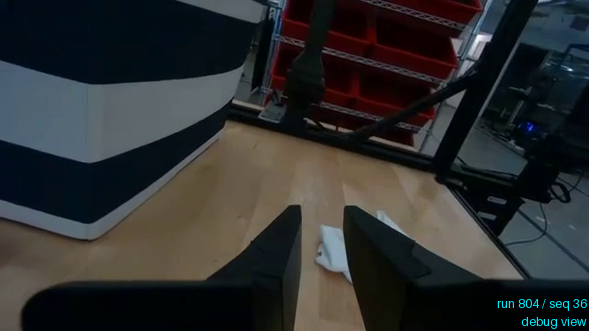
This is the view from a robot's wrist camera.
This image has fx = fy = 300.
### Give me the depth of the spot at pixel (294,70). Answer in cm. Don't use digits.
sixty-two centimetres

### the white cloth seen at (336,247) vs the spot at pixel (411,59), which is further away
the spot at pixel (411,59)

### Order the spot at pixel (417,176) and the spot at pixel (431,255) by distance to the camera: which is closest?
the spot at pixel (431,255)

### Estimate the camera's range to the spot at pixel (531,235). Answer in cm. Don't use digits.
two hundred forty-one centimetres

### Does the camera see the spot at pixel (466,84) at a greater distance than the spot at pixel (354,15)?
no

